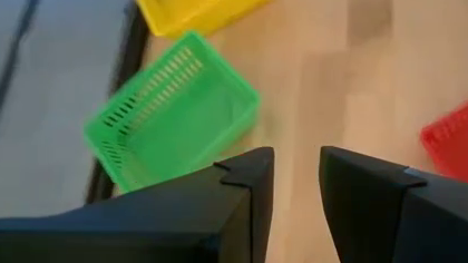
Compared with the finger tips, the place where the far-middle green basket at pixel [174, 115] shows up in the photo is higher.
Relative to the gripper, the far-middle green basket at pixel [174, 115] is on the left.
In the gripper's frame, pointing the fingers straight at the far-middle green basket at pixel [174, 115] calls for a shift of 11.6 centimetres to the left and 10.1 centimetres down.
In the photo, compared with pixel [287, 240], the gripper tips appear higher.
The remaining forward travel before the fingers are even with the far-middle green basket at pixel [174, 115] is 29.0 centimetres.
